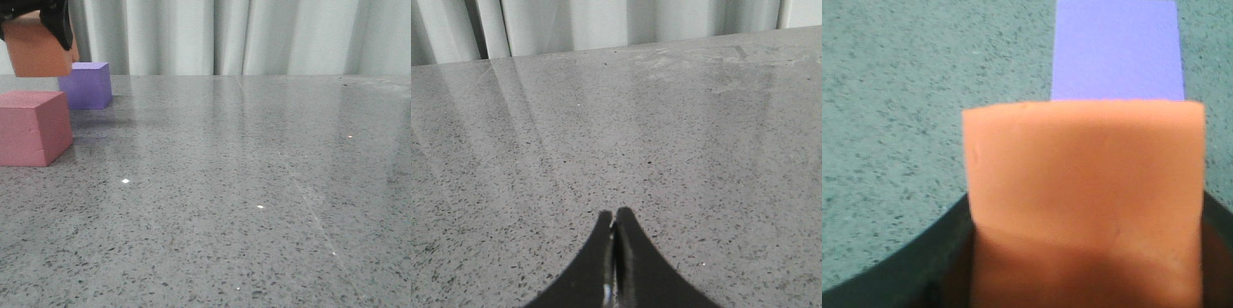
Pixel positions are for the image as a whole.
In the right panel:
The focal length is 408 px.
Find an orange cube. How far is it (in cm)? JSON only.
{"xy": [1085, 209], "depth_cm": 9.1}
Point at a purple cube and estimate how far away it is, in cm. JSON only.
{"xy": [1118, 48], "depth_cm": 19.5}
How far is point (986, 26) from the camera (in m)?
0.27
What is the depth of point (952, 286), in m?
0.08
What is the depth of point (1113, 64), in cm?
19.1
